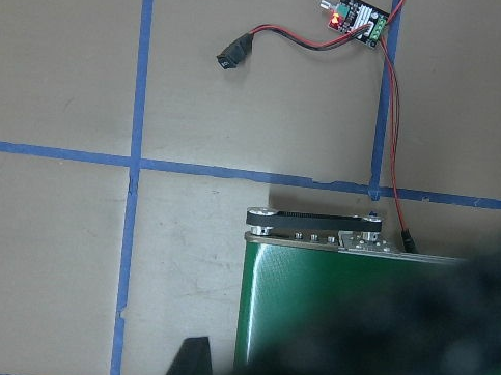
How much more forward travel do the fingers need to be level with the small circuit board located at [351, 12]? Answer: Approx. 320 mm.
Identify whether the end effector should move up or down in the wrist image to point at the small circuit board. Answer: Up, as the camera sees it.
